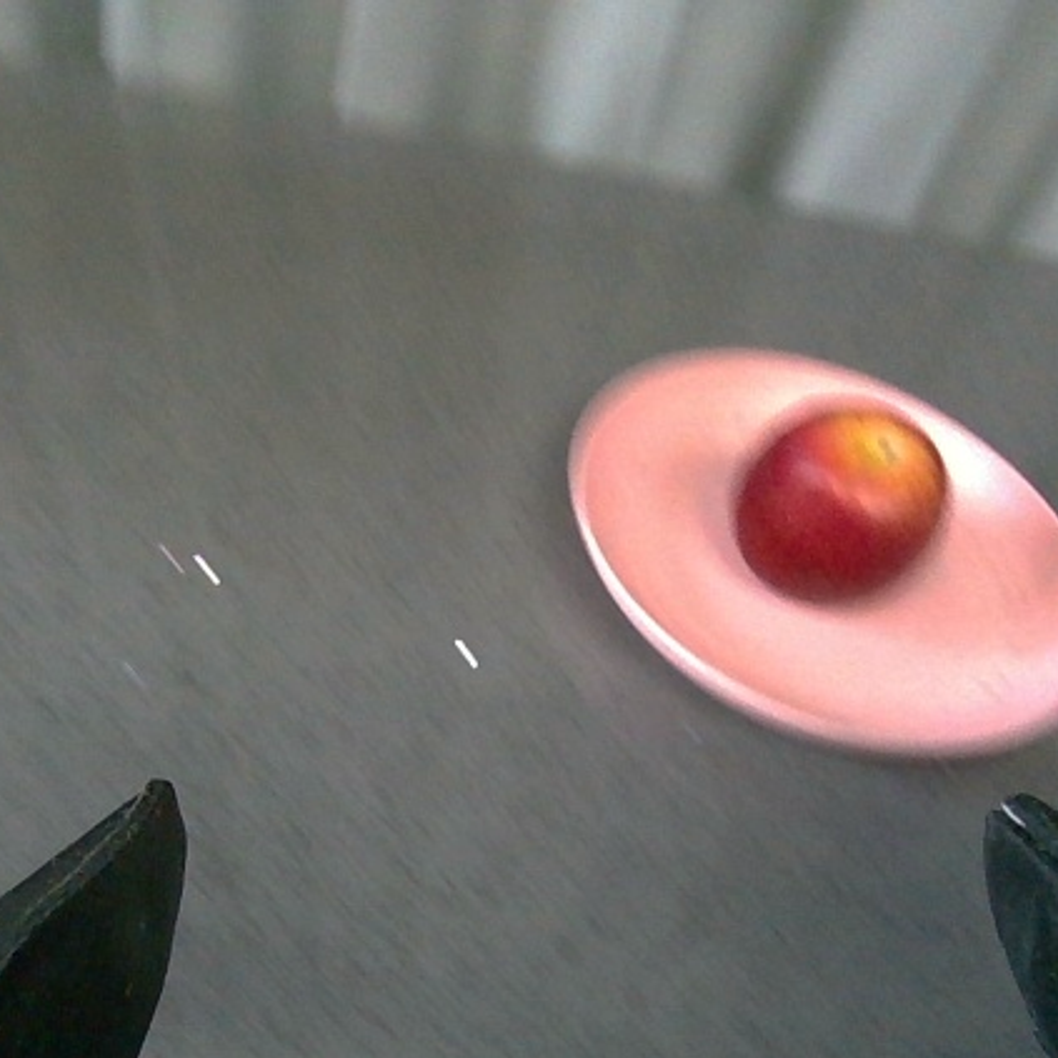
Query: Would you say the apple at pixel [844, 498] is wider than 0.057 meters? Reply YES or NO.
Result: YES
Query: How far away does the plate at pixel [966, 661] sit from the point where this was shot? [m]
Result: Approximately 0.398 meters
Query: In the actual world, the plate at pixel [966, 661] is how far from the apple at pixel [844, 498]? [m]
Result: Approximately 0.092 meters
